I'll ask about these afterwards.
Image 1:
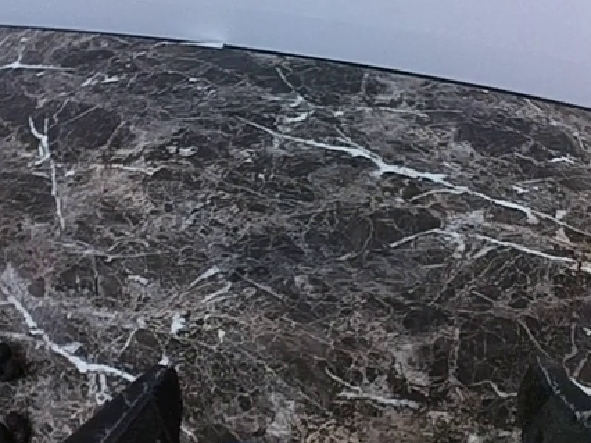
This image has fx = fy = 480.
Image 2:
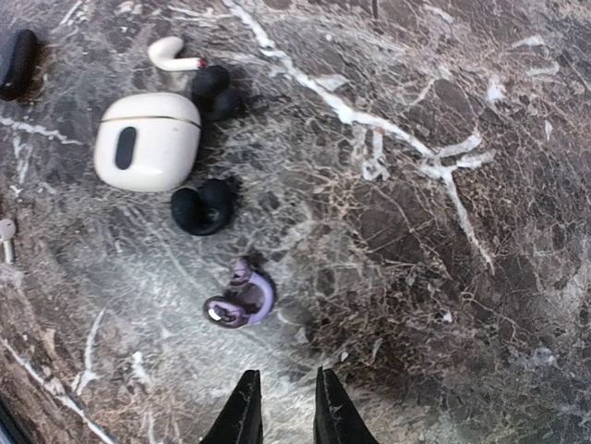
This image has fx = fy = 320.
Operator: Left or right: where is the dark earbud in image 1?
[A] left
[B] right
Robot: A
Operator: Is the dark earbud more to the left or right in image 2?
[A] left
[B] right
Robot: A
